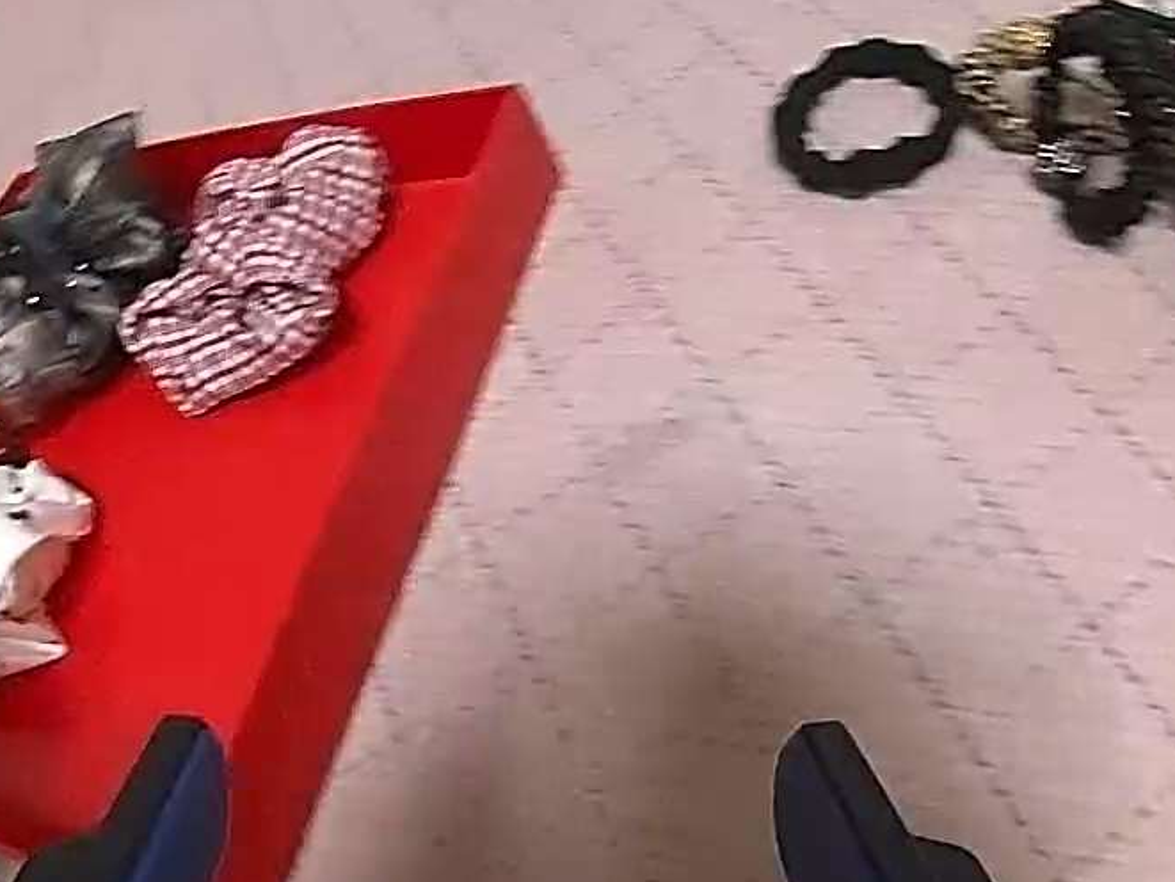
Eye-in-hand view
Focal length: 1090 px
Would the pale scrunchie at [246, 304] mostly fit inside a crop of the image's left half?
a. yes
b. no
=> a
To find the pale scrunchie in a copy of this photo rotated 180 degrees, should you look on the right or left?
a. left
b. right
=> b
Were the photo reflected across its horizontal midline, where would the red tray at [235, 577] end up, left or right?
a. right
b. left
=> b
